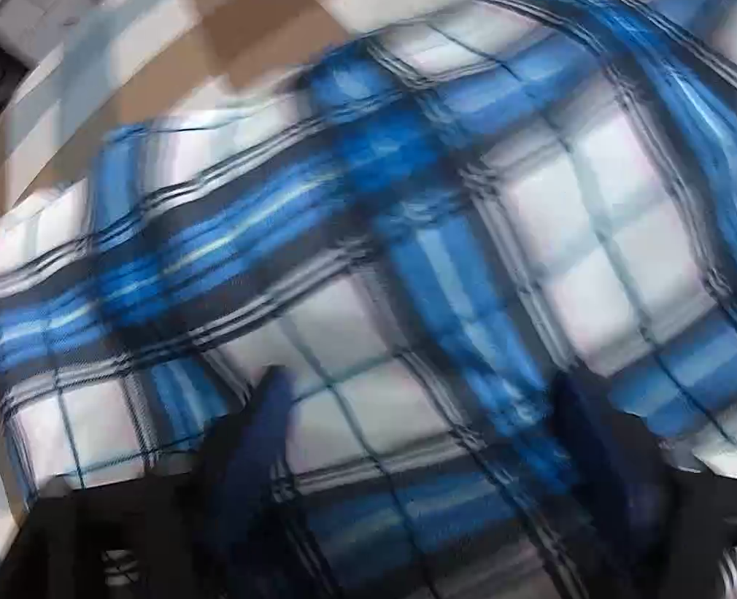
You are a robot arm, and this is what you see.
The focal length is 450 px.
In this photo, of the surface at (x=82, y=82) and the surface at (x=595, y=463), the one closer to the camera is the surface at (x=595, y=463).
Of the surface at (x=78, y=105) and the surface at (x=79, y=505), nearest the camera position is the surface at (x=79, y=505).
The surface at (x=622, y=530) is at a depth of 6 cm.
